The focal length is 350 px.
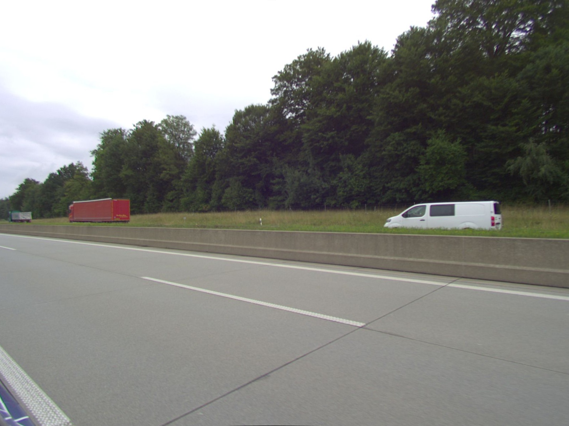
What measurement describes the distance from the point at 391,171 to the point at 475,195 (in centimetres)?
953

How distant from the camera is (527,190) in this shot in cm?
3367

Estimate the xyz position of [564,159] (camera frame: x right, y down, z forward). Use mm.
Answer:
(25510, -4721, 33191)

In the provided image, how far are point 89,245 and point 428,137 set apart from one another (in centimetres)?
3327

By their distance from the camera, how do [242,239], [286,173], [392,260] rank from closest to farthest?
[392,260] < [242,239] < [286,173]

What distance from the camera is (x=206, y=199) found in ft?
236

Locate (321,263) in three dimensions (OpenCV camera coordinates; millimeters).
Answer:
(1136, 1540, 11108)

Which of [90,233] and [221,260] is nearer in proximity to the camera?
[221,260]

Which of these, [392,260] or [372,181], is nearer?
[392,260]

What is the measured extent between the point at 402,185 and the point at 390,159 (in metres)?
3.18

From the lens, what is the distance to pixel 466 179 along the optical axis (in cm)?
3857

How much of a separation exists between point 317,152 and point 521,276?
1824 inches

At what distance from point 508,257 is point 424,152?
1309 inches

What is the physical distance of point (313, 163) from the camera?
49.7 m

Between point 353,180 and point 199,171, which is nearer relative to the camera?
point 353,180

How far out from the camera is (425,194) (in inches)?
1601

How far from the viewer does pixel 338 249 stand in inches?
427

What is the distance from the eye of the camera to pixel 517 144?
33.7 meters

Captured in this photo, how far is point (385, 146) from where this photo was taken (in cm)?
4073

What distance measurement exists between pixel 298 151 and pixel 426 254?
5077 cm

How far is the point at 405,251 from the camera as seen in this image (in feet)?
31.3

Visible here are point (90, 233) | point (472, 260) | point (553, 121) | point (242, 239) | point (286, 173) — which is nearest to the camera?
point (472, 260)

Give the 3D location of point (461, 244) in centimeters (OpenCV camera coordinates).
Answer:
(423, 73, 865)
